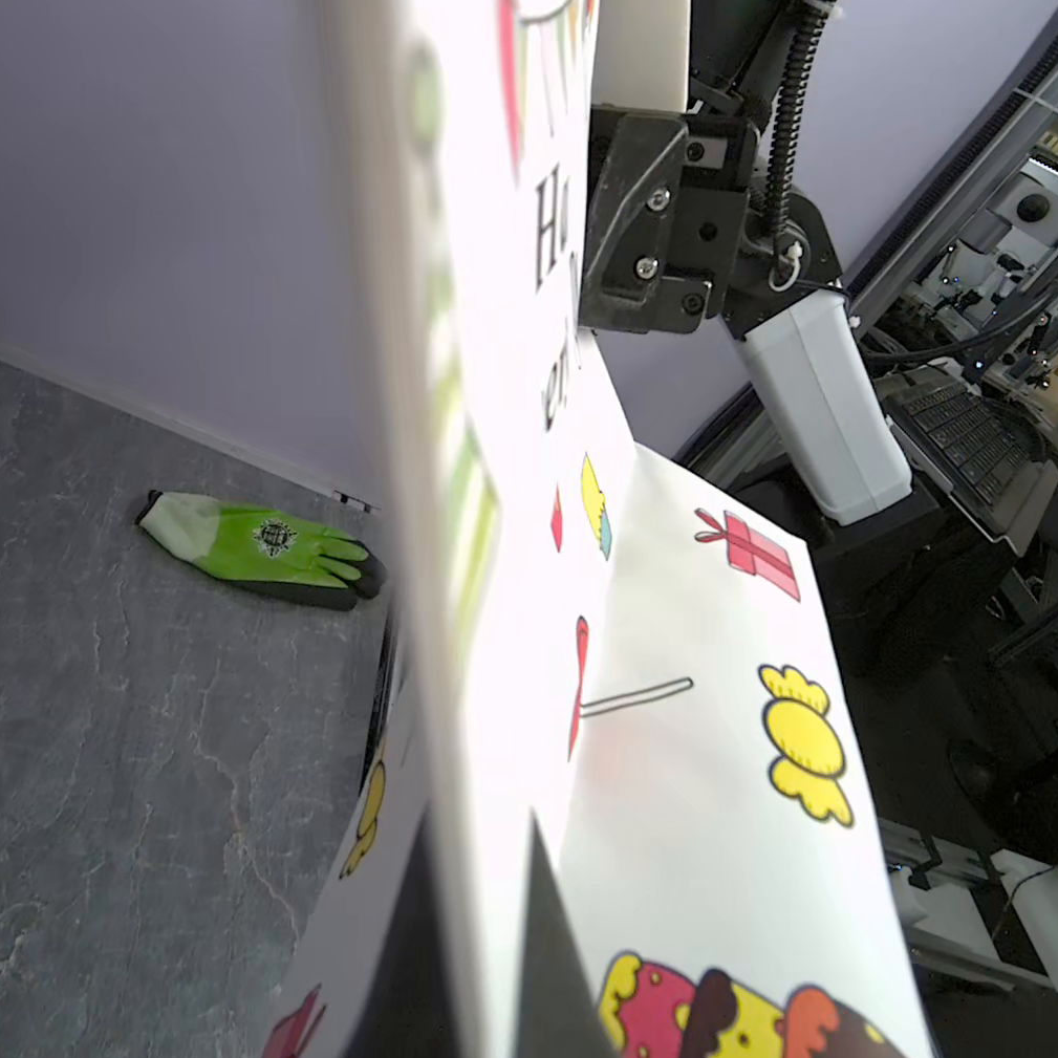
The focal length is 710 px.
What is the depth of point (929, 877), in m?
0.799
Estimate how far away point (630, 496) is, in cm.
20.4
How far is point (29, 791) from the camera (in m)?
0.478
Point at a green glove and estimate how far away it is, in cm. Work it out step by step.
Position in the image: (250, 546)
Opposite edges: (140, 515), (381, 584)
Size in pixels = sqrt((381 - 140)^2 + (584 - 515)^2) = 251 px
Actual size: about 23.8 cm
Distance from the camera = focal length * actual size / size in pixels = 710 * 23.8 / 251 = 67.3 cm
